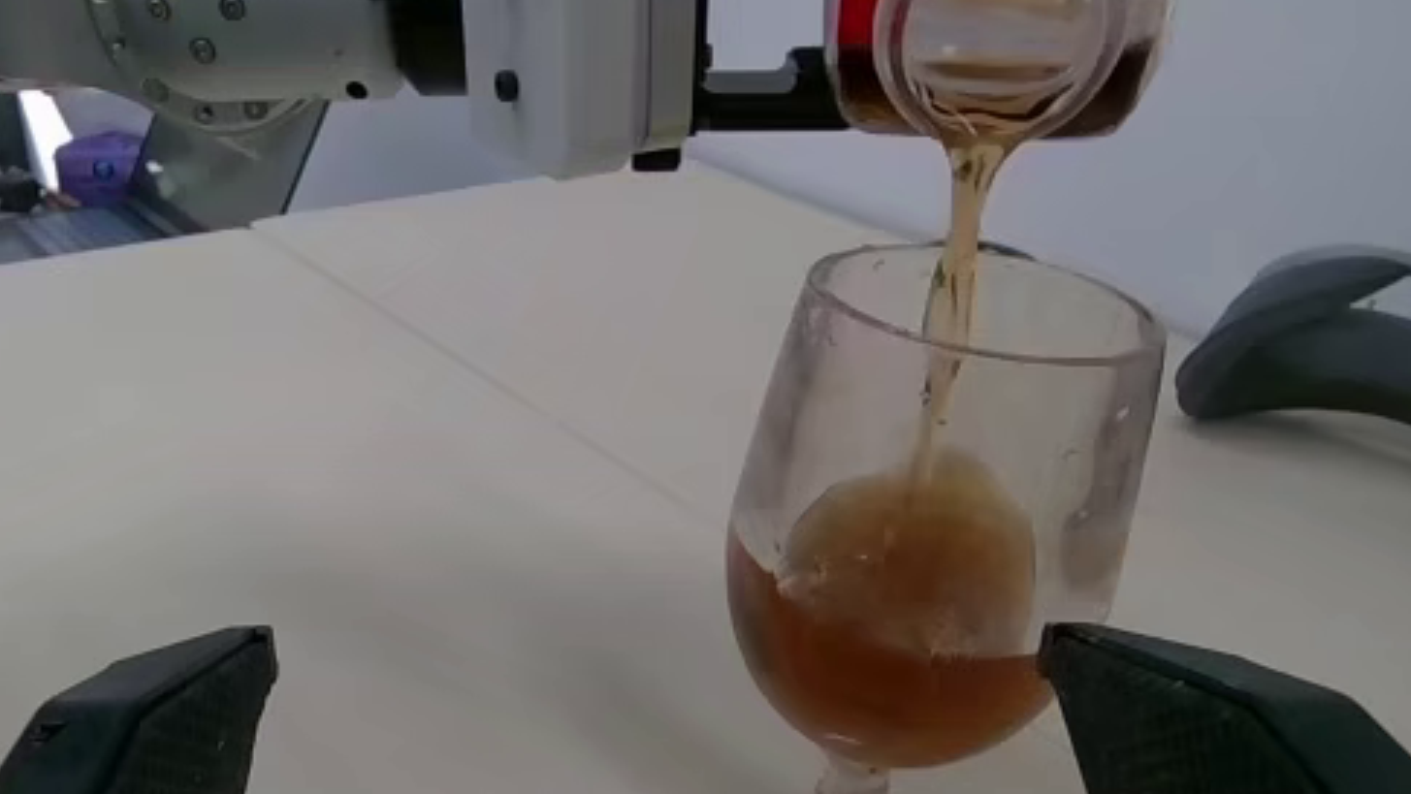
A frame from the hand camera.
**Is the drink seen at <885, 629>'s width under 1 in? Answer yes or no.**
No

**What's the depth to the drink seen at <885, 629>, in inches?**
7.4 in

